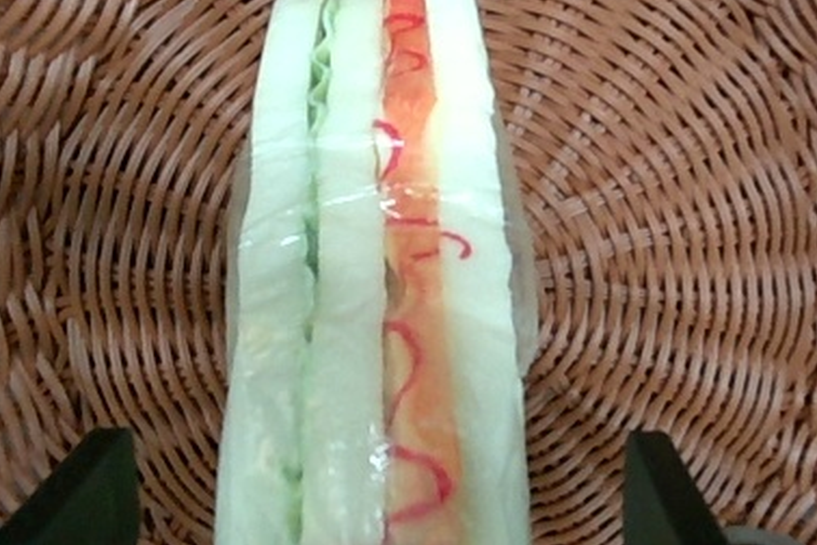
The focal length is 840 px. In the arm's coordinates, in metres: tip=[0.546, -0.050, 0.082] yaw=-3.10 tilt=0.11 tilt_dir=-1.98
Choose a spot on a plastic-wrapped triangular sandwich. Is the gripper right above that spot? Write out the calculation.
Plastic-wrapped triangular sandwich: at (381, 321)
Where the gripper would land: (386, 446)
Offset right in the picture ~ 0.000 m
Offset up in the picture ~ 0.032 m
Picture right, in the arm's axes = (cos(yaw), sin(yaw)) = (cos(-3.10), sin(-3.10)) = (-0.999, -0.042)
Picture up, in the arm's axes = (-sin(yaw), cos(yaw)) = (0.042, -0.999)
Move = offset right * picture right + offset up * picture up = 0.000 * (-0.999, -0.042) + 0.032 * (0.042, -0.999) = (0.001, -0.032) m
Target = tip + move = (0.546, -0.050) + (0.001, -0.032) = (0.547, -0.082) m
Length of the move = sqrt(0.001**2 + (-0.032)**2) = 0.032 m
Lined up (within 0.02 m)? 0.032 >= 0.02, so no
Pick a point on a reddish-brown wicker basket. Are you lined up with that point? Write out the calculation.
Reddish-brown wicker basket: at (787, 78)
Where the gripper would land: (386, 446)
Offset right in the picture ~ 0.112 m
Offset up in the picture ~ 0.074 m
Picture right, in the arm's axes = (cos(yaw), sin(yaw)) = (cos(-3.10), sin(-3.10)) = (-0.999, -0.042)
Picture up, in the arm's axes = (-sin(yaw), cos(yaw)) = (0.042, -0.999)
Move = offset right * picture right + offset up * picture up = 0.112 * (-0.999, -0.042) + 0.074 * (0.042, -0.999) = (-0.109, -0.079) m
Target = tip + move = (0.546, -0.050) + (-0.109, -0.079) = (0.437, -0.129) m
Length of the move = sqrt((-0.109)**2 + (-0.079)**2) = 0.135 m
Lined up (within 0.02 m)? 0.135 >= 0.02, so no
